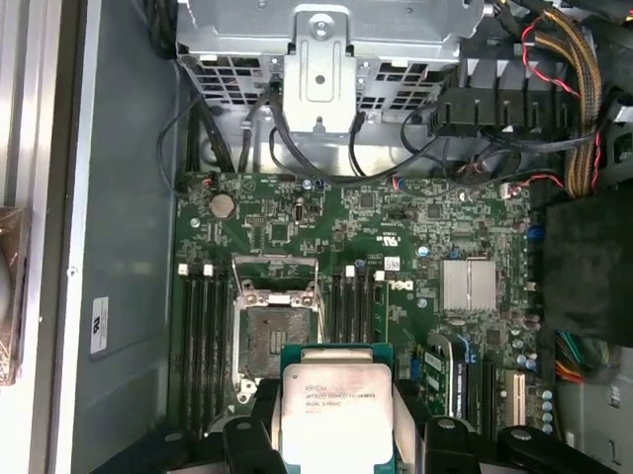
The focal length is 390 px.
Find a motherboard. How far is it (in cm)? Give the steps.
Position in the image: (413, 266)
Endpoints: (172, 302), (532, 308)
Size in pixels = √((532 - 172)² + (308 - 302)²) = 360 px
True size ≈ 30.5 cm
Depth = focal length · true size / size in pixels = 390 · 30.5 / 360 = 33.0 cm
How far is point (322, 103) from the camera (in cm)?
26.0
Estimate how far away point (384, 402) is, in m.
0.156
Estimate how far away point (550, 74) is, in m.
0.265
